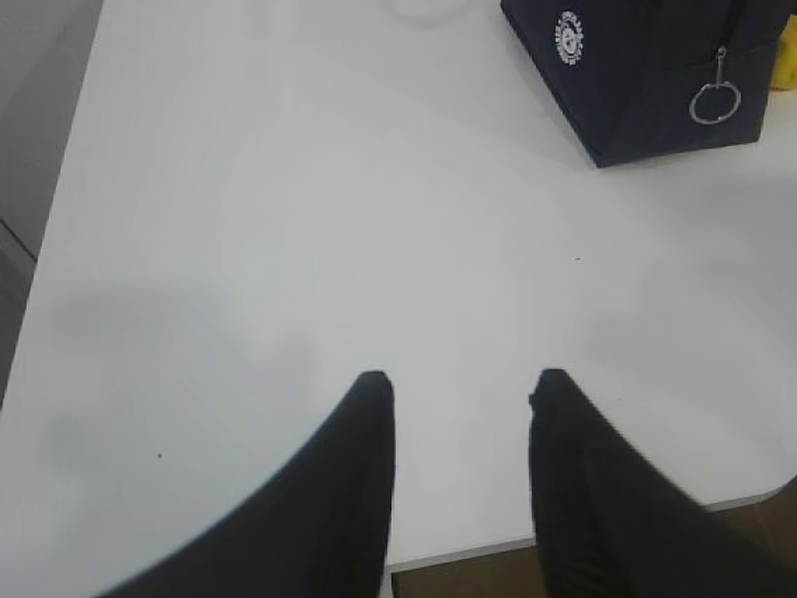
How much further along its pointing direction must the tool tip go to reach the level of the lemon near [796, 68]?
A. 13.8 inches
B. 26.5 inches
A
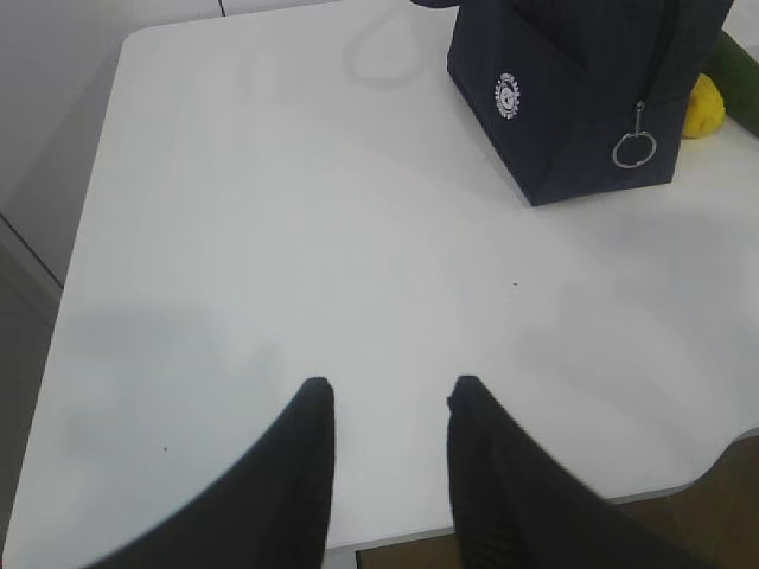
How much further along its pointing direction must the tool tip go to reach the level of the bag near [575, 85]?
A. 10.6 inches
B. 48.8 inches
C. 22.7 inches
A
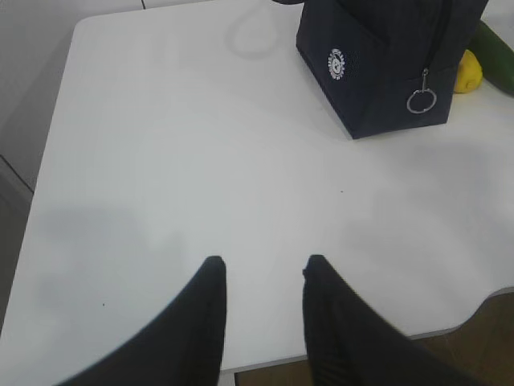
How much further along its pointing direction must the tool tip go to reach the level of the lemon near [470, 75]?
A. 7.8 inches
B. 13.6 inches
B
